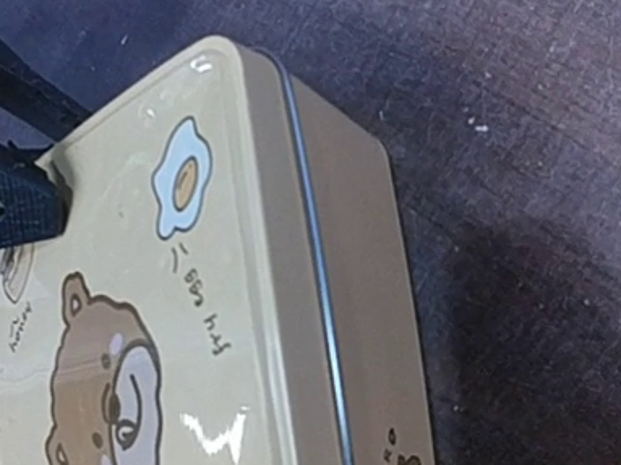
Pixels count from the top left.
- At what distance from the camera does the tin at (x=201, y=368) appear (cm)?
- ~9.3 centimetres
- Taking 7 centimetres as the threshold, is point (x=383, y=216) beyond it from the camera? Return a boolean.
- true
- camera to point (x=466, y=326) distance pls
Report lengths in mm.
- ~127 millimetres
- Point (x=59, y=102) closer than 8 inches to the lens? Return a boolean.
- true
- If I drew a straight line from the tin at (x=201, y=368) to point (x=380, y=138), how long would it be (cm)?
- ~8.3 centimetres
